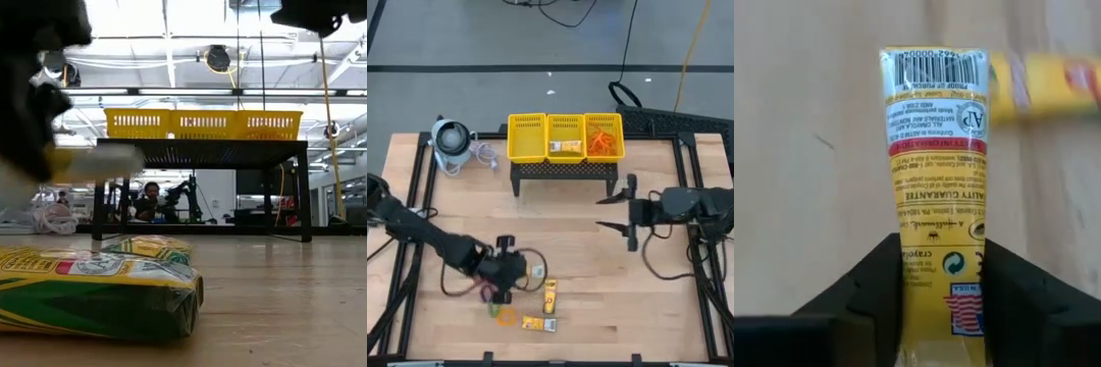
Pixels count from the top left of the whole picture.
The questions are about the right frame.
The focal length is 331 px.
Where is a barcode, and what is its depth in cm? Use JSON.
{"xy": [936, 70], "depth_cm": 8.4}
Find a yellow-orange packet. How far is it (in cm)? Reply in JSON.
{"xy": [935, 153], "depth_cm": 8.2}
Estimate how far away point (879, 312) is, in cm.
6.3
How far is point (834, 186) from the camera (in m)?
0.176
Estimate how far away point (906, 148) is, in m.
0.085
